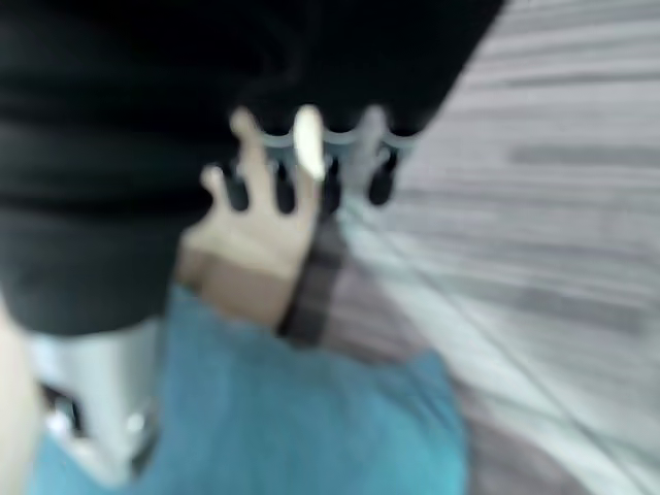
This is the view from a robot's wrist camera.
1. Work out which of pixel column 31, row 348 and pixel column 241, row 80 is closer to the camera. Reply in plain English.
Looking at pixel column 31, row 348 and pixel column 241, row 80, the camera sits closer to pixel column 241, row 80.
